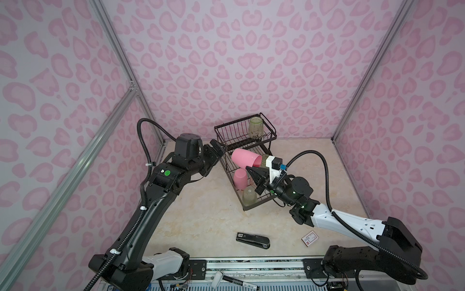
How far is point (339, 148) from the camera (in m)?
1.227
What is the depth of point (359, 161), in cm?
104.2
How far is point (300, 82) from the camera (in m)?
0.973
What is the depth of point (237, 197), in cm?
93.3
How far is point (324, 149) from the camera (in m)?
1.199
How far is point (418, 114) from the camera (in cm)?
69.7
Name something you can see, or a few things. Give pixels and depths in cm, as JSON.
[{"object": "yellow-green cup", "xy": [256, 123], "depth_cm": 91.2}, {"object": "small red white card", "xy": [311, 237], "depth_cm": 82.2}]
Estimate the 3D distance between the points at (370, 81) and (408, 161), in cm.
43.8
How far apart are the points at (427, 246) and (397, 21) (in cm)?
88.5
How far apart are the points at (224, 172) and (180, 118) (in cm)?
43.8
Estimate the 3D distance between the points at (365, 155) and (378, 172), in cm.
12.1
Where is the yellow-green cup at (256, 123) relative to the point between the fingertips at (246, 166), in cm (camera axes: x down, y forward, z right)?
-20.0, 23.9, 5.7
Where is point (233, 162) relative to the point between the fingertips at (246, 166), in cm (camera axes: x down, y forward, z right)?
-1.3, 5.4, -5.1
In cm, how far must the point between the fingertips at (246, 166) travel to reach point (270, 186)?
11.5
